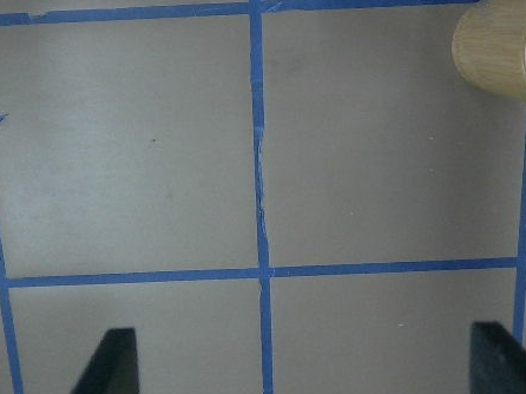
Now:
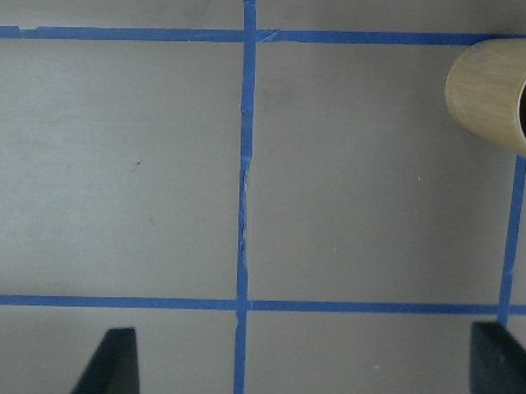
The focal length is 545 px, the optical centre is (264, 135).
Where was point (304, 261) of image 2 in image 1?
[322, 226]
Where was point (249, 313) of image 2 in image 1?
[272, 280]
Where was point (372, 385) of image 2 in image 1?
[396, 343]
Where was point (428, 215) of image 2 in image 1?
[442, 173]
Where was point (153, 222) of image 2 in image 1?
[172, 197]
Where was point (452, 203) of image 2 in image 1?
[465, 160]
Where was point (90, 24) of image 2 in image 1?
[97, 5]
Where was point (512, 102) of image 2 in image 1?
[519, 50]
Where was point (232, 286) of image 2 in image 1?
[254, 254]
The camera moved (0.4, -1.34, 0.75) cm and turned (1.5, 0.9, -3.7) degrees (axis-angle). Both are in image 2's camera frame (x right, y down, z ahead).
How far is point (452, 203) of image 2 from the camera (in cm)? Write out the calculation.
Match in image 1: (465, 160)
Lens distortion: small
With the camera's turn undone = (465, 160) rotated by (-1.5, -0.9, 3.7) degrees = (453, 187)
Shift in y = 187 - 203 = -16 px
Pixels from centre = 187 - 135 = 52 px
Depth = (focal length * move down - pixels from centre * move ahead) / shift = (545 * (-1.34) - 52 * 0.75) / (-16) = (-730.3 - 39) / (-16) = -769.3 / (-16) = 48.1 cm
